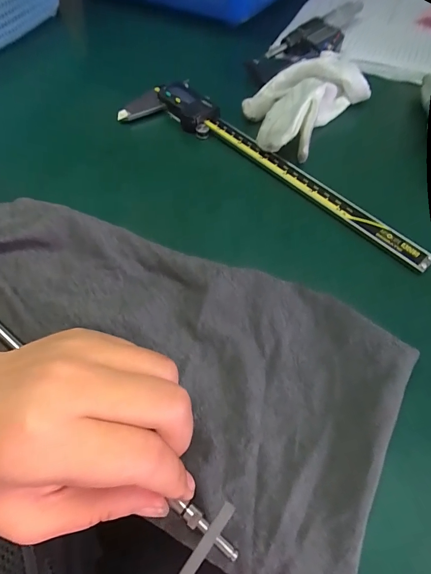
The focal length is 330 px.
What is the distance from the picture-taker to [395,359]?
0.565 ft

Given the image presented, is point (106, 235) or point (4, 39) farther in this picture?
point (4, 39)

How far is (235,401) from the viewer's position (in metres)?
0.17

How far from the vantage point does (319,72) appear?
291 millimetres

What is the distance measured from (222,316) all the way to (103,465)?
0.10 meters

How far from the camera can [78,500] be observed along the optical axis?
0.434ft

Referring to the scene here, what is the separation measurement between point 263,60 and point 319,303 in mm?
283

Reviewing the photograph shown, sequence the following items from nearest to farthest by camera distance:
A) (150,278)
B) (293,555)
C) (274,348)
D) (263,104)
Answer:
(293,555), (274,348), (150,278), (263,104)

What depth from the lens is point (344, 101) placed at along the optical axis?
29.8cm

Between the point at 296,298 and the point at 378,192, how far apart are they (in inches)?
11.07

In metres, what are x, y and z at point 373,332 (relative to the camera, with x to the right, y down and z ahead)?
(0.085, 0.025, 0.180)

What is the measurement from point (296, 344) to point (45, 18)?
1.594ft

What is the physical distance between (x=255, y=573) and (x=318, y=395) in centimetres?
8.1

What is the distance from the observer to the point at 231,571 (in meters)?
0.15

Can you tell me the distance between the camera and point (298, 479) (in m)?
0.15

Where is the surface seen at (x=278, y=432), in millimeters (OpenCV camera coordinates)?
(31, 72, 164)

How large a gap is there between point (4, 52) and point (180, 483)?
21.10 inches

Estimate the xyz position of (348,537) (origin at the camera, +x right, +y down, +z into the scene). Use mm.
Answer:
(56, 105, 139)

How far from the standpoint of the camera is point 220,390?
0.17 m

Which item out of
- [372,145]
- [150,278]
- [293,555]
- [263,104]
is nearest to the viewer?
[293,555]

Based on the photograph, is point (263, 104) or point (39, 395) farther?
point (263, 104)

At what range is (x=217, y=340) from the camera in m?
0.18
